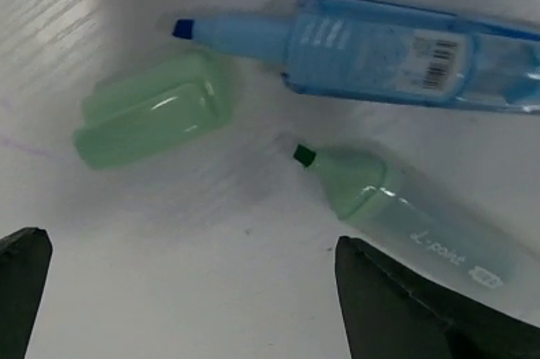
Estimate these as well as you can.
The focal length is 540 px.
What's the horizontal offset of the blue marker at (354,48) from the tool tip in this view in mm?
Looks like 43mm to the right.
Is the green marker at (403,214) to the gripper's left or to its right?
Right, judging by the image.
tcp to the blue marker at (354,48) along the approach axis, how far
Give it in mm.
Approx. 33mm.
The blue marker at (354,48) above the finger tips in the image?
Yes.
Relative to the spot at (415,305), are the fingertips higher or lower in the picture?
The fingertips are higher in the picture.
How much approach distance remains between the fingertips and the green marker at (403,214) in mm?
About 17mm, forward only.
